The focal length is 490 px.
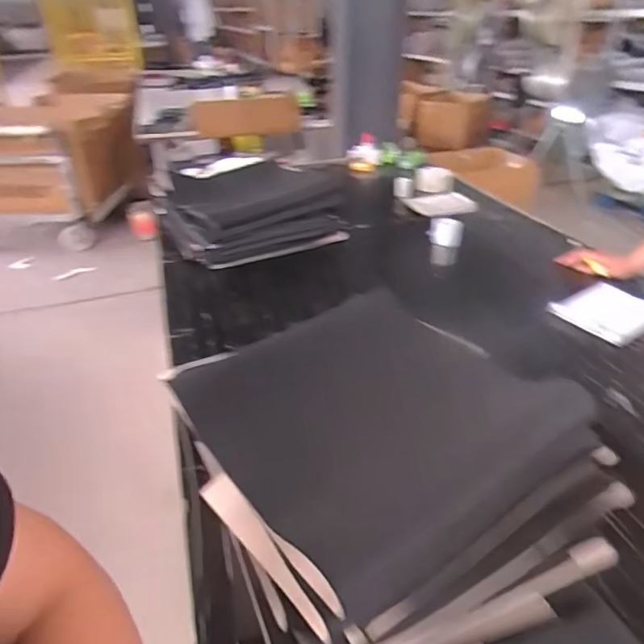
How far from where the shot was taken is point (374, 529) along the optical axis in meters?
0.509

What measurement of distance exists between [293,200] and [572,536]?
1.084 m

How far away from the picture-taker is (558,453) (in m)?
0.609

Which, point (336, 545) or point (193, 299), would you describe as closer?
point (336, 545)

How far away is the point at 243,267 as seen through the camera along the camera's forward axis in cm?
135.4

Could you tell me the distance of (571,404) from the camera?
648mm

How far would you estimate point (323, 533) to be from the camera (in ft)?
1.676

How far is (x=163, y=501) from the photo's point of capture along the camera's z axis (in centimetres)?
170.8

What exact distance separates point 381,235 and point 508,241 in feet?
1.216

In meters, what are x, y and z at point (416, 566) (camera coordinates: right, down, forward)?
(0.097, 0.250, 0.497)

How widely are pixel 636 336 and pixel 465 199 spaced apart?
90.8 cm

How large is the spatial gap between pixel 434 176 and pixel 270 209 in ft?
2.502

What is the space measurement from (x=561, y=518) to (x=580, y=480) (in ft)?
0.192

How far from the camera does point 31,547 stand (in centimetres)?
32.0

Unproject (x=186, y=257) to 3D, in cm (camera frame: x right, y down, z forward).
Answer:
(-37.8, -17.9, 136.3)

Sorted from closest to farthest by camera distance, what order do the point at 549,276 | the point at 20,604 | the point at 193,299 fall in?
1. the point at 20,604
2. the point at 193,299
3. the point at 549,276

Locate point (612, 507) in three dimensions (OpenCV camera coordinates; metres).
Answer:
(0.355, 0.226, 0.596)

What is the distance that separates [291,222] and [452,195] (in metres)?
0.736

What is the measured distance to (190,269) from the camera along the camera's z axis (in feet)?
4.401

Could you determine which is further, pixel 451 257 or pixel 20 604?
pixel 451 257

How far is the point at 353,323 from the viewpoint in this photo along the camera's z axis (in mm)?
824

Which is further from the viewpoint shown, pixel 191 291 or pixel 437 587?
pixel 191 291

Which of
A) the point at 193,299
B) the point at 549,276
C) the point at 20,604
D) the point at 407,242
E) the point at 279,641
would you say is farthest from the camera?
the point at 407,242
